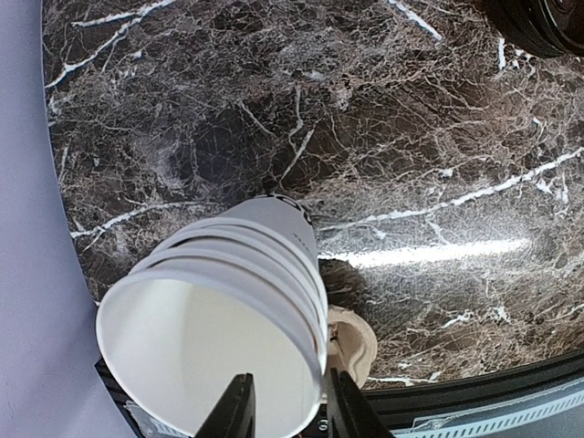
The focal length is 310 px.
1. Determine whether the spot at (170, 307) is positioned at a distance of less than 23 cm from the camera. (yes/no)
Yes
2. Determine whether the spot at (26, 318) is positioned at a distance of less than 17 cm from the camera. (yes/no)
No
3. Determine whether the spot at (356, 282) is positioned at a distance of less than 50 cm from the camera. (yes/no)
Yes
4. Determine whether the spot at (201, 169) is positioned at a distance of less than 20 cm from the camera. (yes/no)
No
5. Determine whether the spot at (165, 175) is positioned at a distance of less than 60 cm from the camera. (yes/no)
Yes
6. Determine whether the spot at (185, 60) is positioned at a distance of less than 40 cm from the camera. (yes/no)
Yes
